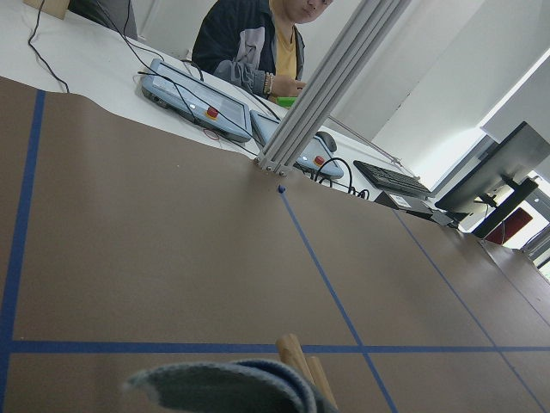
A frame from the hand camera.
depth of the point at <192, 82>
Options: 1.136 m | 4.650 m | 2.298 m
1.136 m
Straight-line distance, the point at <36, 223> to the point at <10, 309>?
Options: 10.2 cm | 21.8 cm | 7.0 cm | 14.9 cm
10.2 cm
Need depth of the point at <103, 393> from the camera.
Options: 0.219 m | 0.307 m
0.307 m
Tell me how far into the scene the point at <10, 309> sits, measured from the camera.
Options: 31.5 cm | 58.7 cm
31.5 cm
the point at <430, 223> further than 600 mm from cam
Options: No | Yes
Yes
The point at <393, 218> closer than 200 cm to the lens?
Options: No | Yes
Yes
